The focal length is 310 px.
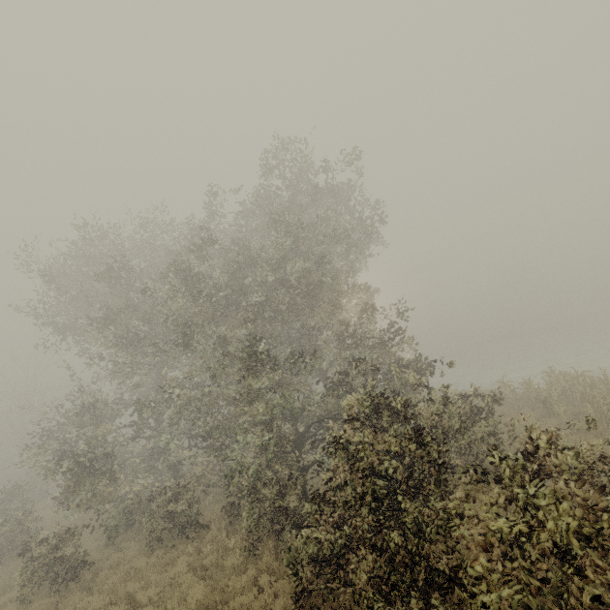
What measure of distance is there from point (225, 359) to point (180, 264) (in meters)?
4.21

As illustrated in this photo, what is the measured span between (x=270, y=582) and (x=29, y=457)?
576 inches

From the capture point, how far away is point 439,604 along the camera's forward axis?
5100 millimetres

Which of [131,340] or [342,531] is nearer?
[342,531]

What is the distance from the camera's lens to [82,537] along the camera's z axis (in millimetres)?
16276

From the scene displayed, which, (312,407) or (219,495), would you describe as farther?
(219,495)

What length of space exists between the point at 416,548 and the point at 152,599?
910 cm

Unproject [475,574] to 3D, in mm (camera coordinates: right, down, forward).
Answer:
(2689, 4241, 4893)

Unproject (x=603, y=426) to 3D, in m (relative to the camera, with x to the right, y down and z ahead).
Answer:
(11.79, 4.78, 12.26)

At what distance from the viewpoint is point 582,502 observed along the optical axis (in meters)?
4.32

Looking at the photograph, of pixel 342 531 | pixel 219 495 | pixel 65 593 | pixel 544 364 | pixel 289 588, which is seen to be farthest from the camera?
pixel 544 364

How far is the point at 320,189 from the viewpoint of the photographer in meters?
15.5

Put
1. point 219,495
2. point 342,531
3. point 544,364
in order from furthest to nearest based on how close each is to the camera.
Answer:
point 544,364 → point 219,495 → point 342,531

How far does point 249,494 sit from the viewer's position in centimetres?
1072

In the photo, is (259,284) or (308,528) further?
(259,284)

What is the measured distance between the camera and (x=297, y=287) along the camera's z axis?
11.8 meters

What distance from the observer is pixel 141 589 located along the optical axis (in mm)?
10292

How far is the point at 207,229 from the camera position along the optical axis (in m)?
12.6

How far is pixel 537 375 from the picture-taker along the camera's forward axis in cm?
2786

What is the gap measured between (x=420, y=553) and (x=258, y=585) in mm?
6410

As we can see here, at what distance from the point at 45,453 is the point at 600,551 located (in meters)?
21.4

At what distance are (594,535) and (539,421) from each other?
1308cm
